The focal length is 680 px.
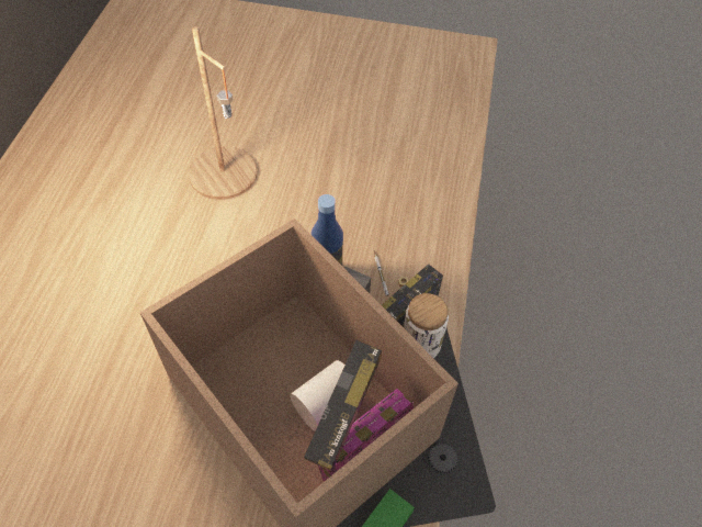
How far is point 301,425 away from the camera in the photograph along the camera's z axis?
1.187 metres

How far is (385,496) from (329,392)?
0.189 meters

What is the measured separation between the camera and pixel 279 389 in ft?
4.020

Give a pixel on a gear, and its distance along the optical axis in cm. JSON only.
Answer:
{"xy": [439, 462], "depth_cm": 114.8}

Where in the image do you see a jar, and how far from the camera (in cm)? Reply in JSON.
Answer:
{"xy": [427, 322], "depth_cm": 116.7}

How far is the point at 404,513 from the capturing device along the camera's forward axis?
3.552ft

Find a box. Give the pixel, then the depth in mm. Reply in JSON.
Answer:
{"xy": [343, 405], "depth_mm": 1044}

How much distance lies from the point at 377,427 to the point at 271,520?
0.230 m

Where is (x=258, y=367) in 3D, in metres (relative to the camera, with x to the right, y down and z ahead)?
(-0.170, 0.190, 1.249)

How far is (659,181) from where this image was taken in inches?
94.15

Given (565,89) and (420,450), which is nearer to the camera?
(420,450)

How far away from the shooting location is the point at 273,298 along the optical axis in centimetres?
128.4

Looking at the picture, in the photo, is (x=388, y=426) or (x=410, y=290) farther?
(x=410, y=290)

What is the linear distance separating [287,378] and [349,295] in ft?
0.722

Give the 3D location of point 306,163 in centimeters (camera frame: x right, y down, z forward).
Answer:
(-10.1, -22.8, 155.1)

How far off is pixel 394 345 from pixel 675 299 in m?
1.388

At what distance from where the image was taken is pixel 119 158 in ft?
5.071

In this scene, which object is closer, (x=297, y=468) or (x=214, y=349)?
(x=297, y=468)

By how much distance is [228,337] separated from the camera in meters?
1.270

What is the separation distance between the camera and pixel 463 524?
5.593 ft
